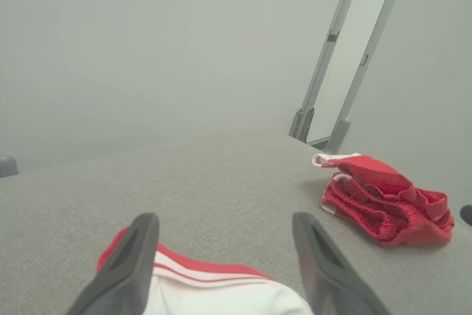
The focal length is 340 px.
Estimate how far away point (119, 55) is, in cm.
64.4
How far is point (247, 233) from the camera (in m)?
0.331
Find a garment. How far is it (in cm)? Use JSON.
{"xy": [400, 212], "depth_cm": 34.4}
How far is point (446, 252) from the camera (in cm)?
39.4
